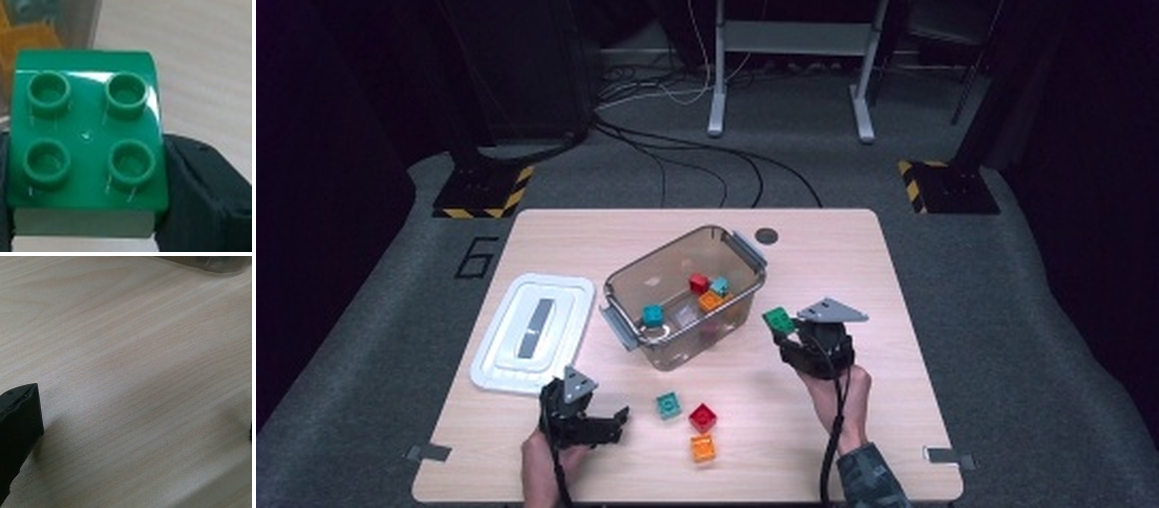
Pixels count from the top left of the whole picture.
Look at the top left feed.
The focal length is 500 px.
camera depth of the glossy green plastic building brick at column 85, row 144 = 100 millimeters.
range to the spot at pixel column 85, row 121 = 104 millimeters.
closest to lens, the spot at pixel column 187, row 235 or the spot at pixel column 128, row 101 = The spot at pixel column 187, row 235.
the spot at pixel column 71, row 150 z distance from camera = 98 millimeters.
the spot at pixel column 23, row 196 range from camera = 92 millimeters.
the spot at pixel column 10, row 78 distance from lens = 204 millimeters.
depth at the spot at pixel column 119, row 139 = 101 millimeters.
